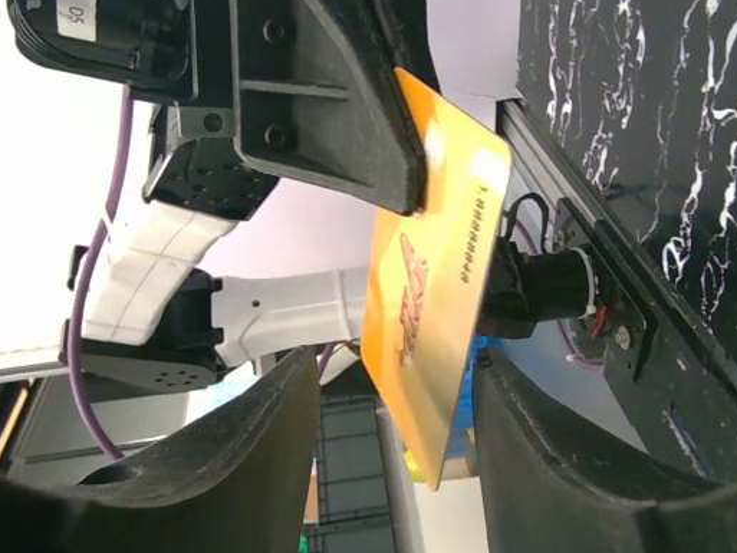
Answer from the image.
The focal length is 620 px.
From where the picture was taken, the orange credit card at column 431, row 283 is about 13.4 cm away.
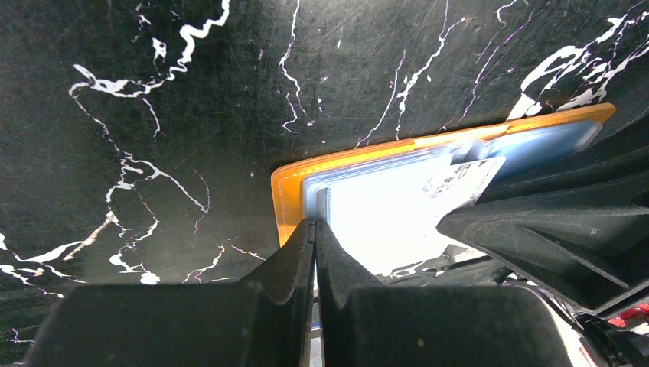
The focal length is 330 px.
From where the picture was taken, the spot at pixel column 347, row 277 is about 8.2 cm away.
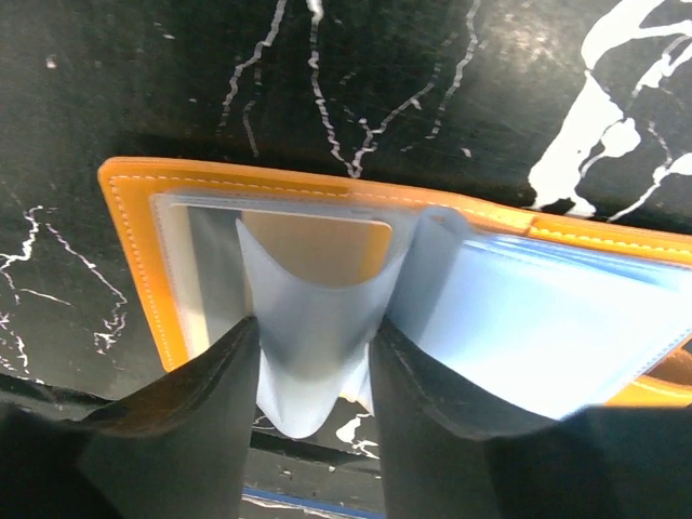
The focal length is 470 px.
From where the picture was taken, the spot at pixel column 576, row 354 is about 13.5 cm away.
